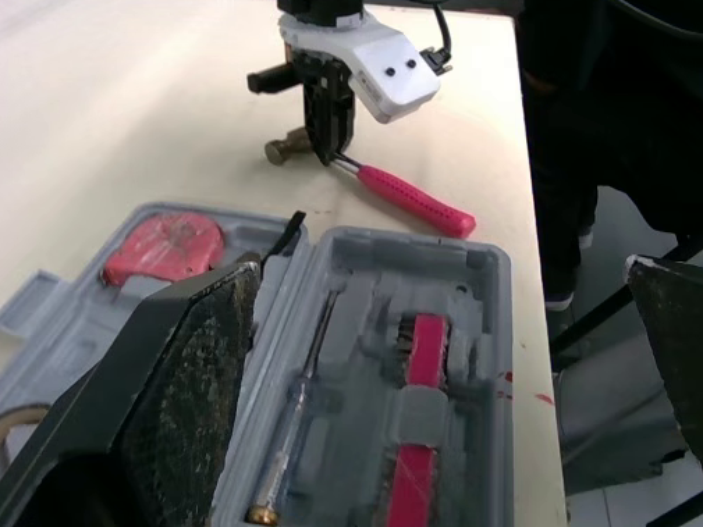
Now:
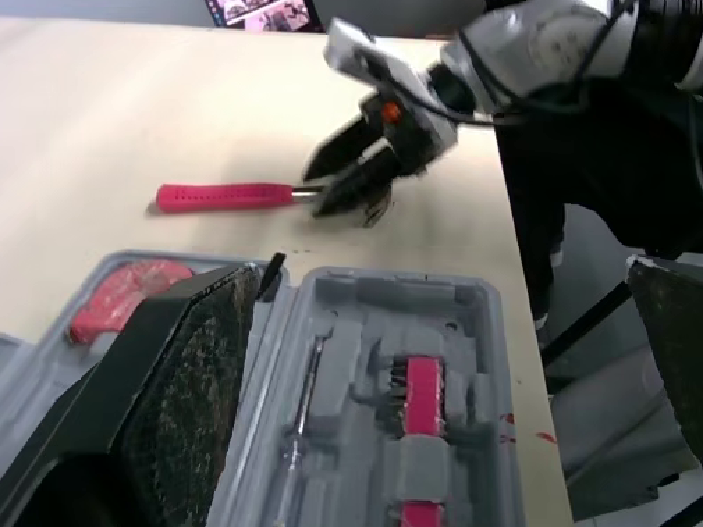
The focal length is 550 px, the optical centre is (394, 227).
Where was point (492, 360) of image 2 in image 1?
[496, 322]
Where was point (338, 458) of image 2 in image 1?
[343, 402]
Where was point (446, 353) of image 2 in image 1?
[453, 314]
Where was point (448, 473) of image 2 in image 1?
[445, 423]
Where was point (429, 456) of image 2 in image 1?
[428, 406]
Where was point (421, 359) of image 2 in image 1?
[428, 317]
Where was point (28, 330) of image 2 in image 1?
[68, 266]
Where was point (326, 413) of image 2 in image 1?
[334, 361]
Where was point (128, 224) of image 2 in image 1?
[161, 177]
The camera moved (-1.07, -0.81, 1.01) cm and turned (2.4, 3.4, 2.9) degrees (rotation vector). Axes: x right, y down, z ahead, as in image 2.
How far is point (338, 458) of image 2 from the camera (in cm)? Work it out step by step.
Match in image 1: (343, 402)
Lens distortion: small
With the camera's turn undone = (343, 402) rotated by (-2.4, -3.4, -2.9) degrees = (319, 432)
Shift in y = 432 − 458 = -26 px
Pixels from centre = 432 − 227 = 205 px
Depth = (focal length × move down − pixels from centre × move ahead) / shift = (550 × (-0.81) − 205 × 1.01) / (-26) = (-445.5 − 207.05) / (-26) = -652.55 / (-26) = 25.1 cm
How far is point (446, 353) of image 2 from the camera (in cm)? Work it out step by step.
Match in image 1: (453, 314)
Lens distortion: small
With the camera's turn undone = (453, 314) rotated by (-2.4, -3.4, -2.9) degrees = (425, 335)
Shift in x = 425 − 446 = -21 px
Pixels from centre = 425 − 394 = 31 px
Depth = (focal length × move right − pixels from centre × move ahead) / shift = (550 × (-1.07) − 31 × 1.01) / (-21) = (-588.5 − 31.31) / (-21) = -619.81 / (-21) = 29.5 cm
